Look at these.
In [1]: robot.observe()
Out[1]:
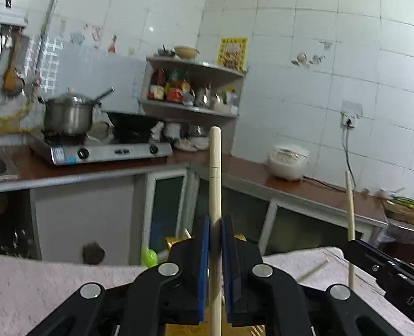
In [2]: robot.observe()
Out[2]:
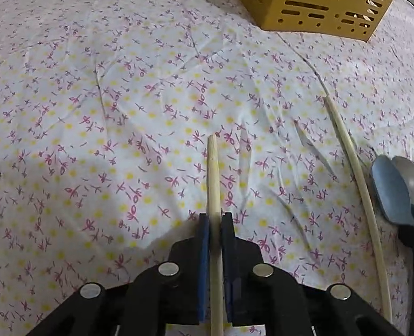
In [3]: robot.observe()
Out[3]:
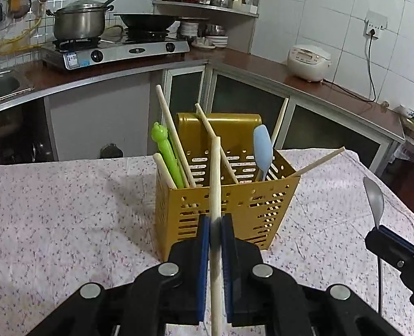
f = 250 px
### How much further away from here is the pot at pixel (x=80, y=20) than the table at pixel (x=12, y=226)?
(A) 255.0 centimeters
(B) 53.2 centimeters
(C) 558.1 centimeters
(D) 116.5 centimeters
(B)

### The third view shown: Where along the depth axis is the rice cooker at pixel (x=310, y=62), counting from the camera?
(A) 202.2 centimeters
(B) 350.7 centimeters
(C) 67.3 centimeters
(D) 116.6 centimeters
(D)

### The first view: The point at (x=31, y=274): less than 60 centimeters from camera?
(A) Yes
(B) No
(A)

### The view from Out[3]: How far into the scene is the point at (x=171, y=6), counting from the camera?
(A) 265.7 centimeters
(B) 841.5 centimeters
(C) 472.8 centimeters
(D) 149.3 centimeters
(D)

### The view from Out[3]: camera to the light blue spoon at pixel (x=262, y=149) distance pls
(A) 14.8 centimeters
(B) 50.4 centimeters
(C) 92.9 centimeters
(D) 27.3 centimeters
(D)

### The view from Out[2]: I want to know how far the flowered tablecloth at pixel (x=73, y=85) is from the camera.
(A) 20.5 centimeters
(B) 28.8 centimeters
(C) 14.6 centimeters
(C)

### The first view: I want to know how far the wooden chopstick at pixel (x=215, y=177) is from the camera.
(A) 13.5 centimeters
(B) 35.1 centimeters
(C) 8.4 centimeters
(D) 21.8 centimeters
(A)

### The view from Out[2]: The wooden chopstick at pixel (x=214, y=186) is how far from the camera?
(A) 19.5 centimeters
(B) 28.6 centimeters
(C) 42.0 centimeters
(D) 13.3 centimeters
(D)

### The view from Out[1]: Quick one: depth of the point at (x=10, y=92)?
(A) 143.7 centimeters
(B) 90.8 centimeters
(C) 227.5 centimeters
(B)

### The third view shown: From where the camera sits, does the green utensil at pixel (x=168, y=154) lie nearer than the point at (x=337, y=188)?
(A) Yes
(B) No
(A)

